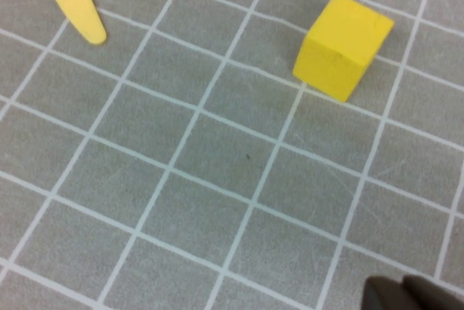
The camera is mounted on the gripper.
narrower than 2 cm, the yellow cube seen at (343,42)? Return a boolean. false
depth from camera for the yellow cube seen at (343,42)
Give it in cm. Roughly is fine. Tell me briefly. Close to 26 cm.
